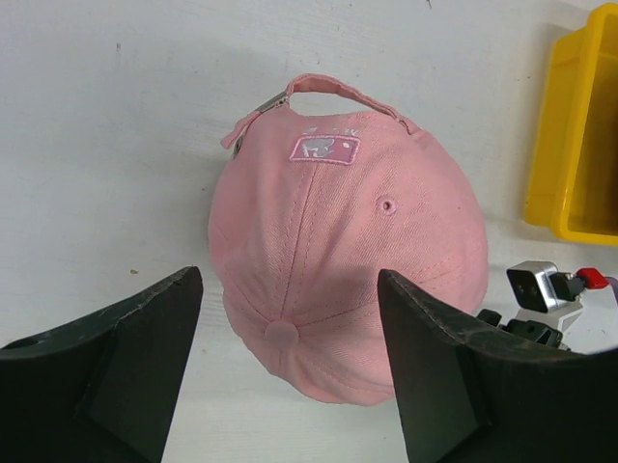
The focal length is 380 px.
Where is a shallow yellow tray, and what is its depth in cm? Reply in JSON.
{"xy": [584, 183], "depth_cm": 47.7}
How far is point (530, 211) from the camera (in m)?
0.453
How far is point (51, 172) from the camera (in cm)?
33.2
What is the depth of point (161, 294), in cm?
11.2
